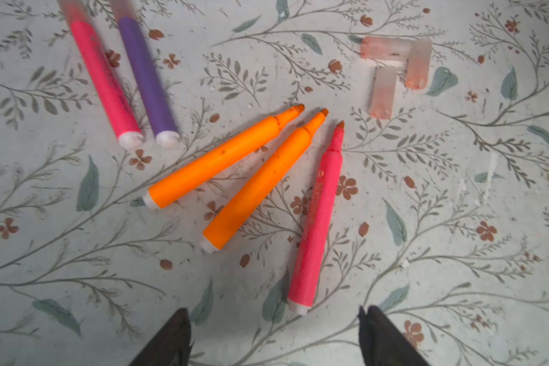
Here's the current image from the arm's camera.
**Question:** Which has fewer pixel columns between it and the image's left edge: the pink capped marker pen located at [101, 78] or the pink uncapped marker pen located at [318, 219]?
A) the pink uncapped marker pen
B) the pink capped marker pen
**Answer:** B) the pink capped marker pen

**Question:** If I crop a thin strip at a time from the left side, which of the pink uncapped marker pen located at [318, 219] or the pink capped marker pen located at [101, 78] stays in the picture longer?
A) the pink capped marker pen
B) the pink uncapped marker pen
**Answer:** B) the pink uncapped marker pen

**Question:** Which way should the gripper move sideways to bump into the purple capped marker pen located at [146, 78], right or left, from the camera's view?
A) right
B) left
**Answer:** B) left

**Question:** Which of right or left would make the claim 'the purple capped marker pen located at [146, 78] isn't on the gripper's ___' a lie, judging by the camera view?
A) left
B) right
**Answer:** A) left

